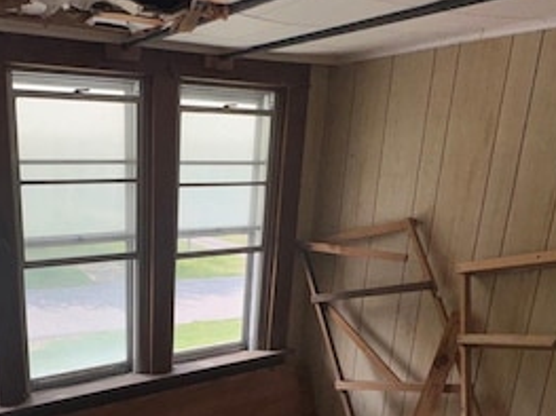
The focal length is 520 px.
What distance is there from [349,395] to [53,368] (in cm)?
164

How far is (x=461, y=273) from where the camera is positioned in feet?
7.62

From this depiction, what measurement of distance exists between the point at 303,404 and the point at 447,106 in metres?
1.66

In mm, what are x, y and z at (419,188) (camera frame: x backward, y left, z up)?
(-2725, -599, 43)

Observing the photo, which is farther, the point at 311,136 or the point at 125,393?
the point at 311,136

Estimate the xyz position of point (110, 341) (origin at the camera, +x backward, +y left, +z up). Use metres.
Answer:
(-2.47, 0.85, -0.67)

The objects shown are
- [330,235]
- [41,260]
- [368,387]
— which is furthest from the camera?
[330,235]

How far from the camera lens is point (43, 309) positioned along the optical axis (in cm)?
219

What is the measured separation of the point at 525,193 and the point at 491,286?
384mm

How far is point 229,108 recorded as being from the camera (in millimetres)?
2849

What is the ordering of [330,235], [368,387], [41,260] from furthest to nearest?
[330,235]
[368,387]
[41,260]

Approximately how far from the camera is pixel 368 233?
2.85 metres

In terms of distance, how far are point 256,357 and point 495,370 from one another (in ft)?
3.72

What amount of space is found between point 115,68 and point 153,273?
925 millimetres

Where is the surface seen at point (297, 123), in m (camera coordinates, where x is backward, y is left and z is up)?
(-2.99, -0.05, 0.40)

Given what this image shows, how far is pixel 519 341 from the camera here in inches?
81.0

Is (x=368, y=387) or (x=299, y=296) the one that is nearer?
(x=368, y=387)

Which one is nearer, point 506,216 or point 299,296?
point 506,216

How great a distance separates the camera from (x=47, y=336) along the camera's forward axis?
2213 mm

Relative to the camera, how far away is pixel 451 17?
2196 millimetres

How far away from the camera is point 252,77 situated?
2794 mm

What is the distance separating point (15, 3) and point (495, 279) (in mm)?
2108

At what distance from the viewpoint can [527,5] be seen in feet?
6.79
